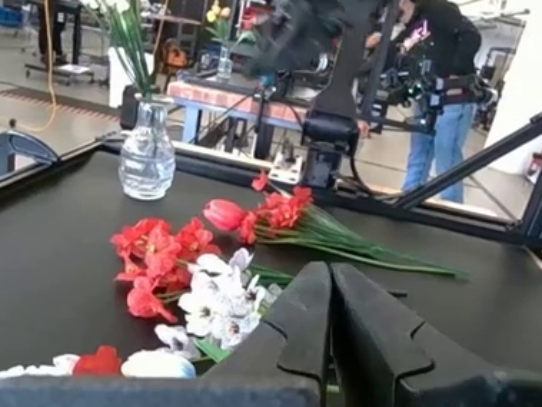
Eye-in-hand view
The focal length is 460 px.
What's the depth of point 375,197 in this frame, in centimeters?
77.6 centimeters.
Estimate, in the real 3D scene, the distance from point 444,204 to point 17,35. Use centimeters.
551.4 centimeters.
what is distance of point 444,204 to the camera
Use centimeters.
80.7 centimeters.
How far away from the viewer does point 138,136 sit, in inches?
24.1 inches.
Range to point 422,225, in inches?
29.0 inches.
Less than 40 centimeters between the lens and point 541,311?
No.
